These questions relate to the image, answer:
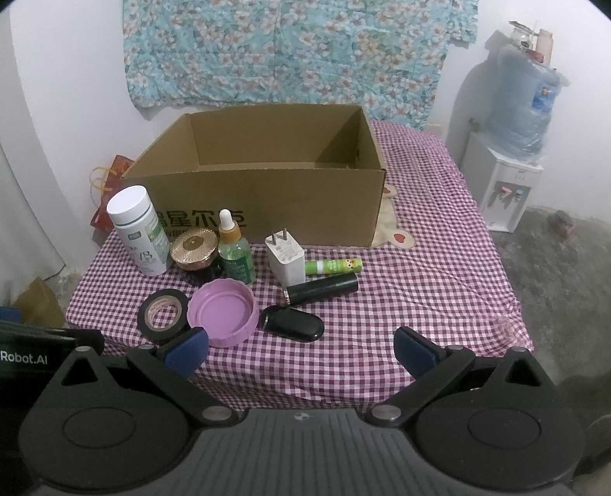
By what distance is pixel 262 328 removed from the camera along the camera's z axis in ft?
0.873

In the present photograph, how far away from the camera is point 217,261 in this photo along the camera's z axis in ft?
1.022

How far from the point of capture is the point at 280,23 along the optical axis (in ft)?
2.557

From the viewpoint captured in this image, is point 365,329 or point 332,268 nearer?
point 365,329

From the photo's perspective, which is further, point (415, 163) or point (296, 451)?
point (415, 163)

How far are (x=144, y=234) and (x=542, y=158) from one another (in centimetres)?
125.1

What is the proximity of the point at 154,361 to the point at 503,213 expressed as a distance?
1.268 m

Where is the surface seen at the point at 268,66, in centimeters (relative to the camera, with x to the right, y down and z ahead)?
(-13.0, -66.0, 89.8)

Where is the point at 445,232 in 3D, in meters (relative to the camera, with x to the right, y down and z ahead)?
(0.194, -0.023, 0.369)

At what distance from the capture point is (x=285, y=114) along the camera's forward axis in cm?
43.3

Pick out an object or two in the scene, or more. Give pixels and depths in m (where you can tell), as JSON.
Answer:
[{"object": "water dispenser", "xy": [506, 182]}, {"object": "cardboard box", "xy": [273, 205], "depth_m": 0.309}, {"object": "checked tablecloth", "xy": [421, 267], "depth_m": 0.321}, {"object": "green stick", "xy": [334, 266], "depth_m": 0.313}, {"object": "black tube", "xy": [324, 289], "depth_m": 0.287}]

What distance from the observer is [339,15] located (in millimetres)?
745

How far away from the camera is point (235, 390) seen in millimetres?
262

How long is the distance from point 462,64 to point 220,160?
968 mm

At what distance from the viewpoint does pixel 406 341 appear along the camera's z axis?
0.122 meters

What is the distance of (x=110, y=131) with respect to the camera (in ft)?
2.735

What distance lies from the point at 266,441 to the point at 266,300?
0.258 metres

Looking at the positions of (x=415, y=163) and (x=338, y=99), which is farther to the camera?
(x=338, y=99)
